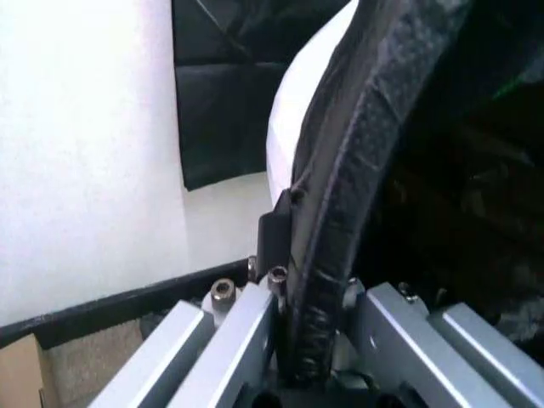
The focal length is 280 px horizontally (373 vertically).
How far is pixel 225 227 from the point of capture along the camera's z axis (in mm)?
472

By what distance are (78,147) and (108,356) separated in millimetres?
259

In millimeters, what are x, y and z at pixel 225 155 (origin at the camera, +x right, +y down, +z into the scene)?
(-57, -49, 354)

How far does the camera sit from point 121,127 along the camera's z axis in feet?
1.04

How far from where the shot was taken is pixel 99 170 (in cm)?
32.8

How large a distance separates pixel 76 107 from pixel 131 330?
291 mm

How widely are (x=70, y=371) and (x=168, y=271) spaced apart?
17.3cm

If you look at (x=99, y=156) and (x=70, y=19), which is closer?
(x=70, y=19)

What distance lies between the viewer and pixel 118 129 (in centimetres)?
31.6

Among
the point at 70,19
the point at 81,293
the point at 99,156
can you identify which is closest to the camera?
the point at 70,19

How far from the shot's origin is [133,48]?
0.29 m

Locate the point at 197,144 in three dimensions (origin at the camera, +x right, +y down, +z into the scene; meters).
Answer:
(-0.088, -0.055, 0.335)

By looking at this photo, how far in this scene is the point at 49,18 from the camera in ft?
0.81

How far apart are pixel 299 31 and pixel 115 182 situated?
0.874 feet

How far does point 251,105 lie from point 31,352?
0.38 m

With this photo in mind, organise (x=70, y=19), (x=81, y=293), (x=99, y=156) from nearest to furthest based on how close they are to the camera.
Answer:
1. (x=70, y=19)
2. (x=99, y=156)
3. (x=81, y=293)

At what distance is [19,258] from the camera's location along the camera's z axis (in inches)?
13.49

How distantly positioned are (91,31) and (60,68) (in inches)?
1.62

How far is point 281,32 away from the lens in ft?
1.05

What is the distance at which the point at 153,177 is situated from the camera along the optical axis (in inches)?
14.43

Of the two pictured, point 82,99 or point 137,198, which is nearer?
point 82,99

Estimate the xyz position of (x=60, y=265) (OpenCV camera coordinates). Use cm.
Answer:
(-28.6, 6.1, 37.3)

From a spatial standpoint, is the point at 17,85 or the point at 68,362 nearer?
the point at 17,85
